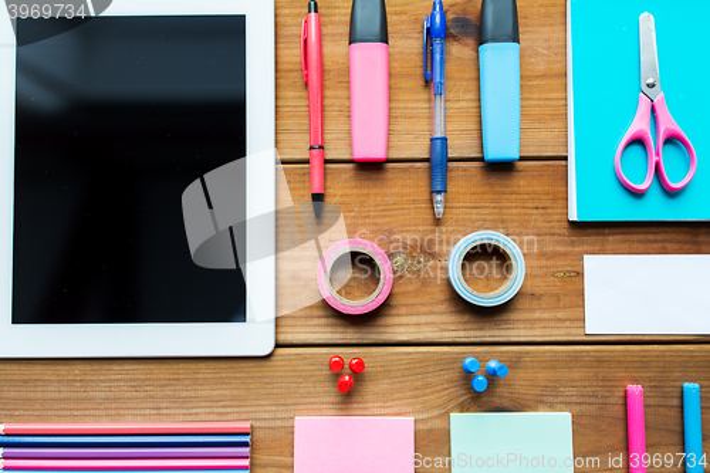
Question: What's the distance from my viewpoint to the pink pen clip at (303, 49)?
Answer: Depth: 13.3 in.

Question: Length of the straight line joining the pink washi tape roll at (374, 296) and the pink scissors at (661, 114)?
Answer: 8.5 in

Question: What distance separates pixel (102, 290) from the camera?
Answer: About 13.0 in.

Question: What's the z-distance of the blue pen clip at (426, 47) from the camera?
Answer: About 13.4 in from the camera.

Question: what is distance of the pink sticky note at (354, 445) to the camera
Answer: The camera is 13.1 in from the pink sticky note at (354, 445).

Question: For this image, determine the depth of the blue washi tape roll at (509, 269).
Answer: The depth is 13.3 in.

